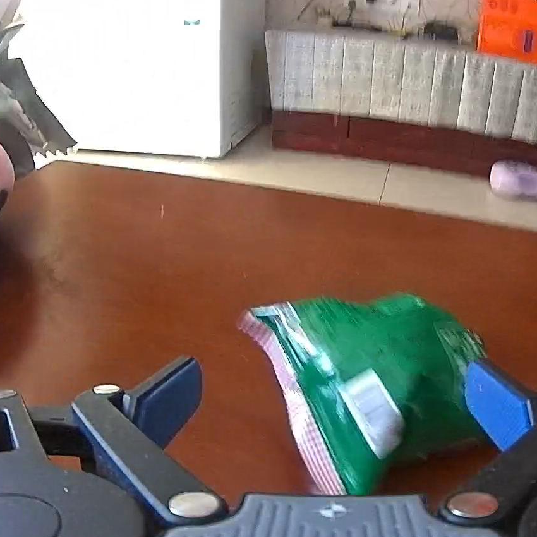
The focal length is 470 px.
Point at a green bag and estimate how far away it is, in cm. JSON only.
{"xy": [369, 378], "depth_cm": 20.0}
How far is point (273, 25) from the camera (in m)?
2.157
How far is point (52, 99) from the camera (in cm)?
182.6
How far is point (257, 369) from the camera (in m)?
0.285
